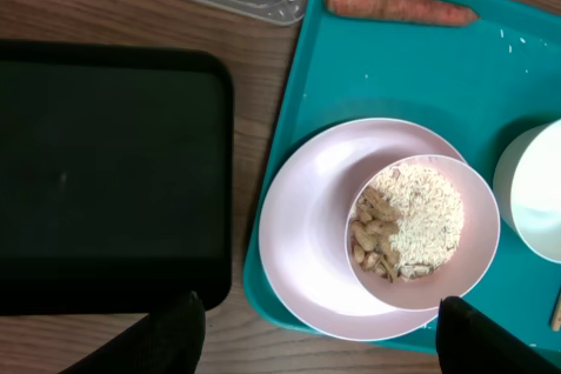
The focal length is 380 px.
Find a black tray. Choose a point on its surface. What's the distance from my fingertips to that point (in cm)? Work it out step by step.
Where the fingertips would meet: at (318, 312), depth ~ 9.5 cm
Black tray: at (89, 126), depth ~ 28.7 cm
Forward = object depth - fingertip depth = 28.7 - 9.5 = 19.2 cm
Right of the fingertips ~ -17.4 cm
Down from the fingertips ~ -7.2 cm
Total distance = sqrt(forward**2 + right**2 + down**2) = sqrt(19.2**2 + (-17.4)**2 + (-7.2)**2) = 26.9 cm
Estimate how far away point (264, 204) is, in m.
0.291
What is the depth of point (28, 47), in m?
0.265
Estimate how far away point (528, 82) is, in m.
0.325
